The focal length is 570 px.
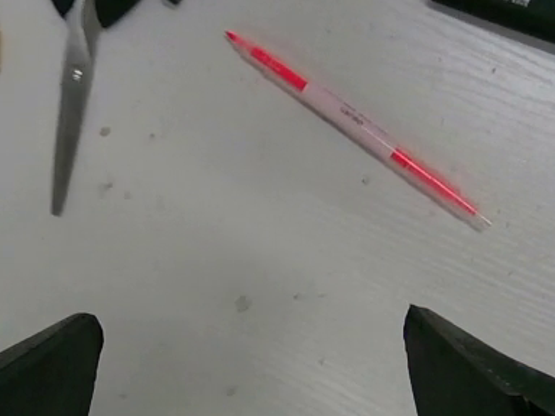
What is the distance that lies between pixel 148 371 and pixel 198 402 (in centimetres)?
3.0

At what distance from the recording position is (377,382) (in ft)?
0.877

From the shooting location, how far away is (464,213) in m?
0.254

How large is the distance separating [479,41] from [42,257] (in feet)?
0.766

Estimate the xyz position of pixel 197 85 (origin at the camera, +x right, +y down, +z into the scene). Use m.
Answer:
(-0.038, -0.057, 0.272)

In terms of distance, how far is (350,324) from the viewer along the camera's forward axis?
0.878 ft

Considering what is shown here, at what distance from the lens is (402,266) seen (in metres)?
0.261

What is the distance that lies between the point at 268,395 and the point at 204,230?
0.087 m

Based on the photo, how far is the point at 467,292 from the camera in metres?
0.257

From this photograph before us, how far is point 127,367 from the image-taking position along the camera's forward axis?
0.952 ft

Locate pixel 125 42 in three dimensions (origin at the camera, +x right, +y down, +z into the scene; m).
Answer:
(-0.073, -0.078, 0.276)

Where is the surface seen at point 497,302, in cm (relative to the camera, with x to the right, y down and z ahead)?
(9.9, 4.3, 25.5)

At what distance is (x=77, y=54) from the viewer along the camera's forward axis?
0.279 meters

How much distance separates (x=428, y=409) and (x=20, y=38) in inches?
10.27

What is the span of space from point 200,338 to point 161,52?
0.139 metres

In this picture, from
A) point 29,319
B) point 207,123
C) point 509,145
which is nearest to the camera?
point 509,145

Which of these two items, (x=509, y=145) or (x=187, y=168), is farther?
(x=187, y=168)

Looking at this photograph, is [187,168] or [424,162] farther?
[187,168]

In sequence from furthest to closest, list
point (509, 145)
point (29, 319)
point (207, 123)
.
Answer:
point (29, 319) → point (207, 123) → point (509, 145)

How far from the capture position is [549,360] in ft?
0.829

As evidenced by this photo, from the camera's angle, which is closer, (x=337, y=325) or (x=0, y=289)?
(x=337, y=325)

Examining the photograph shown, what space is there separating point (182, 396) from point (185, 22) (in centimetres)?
18.3

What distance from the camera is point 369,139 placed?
10.18 inches
